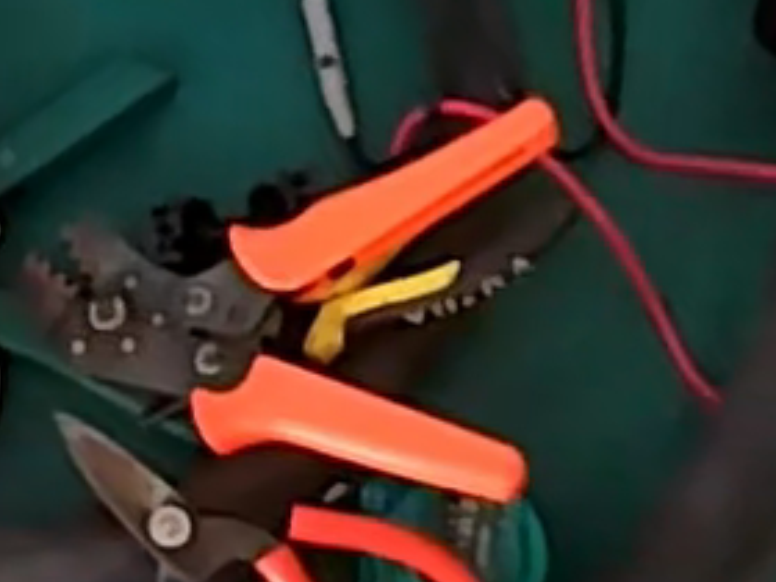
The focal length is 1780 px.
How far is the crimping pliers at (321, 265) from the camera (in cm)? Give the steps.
Edge pixels: (29, 303), (555, 116)
Actual size across the view ~ 18.7 cm
Apparent size = sqrt((555 - 29)**2 + (303 - 116)**2) = 558 px
Distance = focal length * actual size / apparent size = 1780 * 18.7 / 558 = 59.7 cm
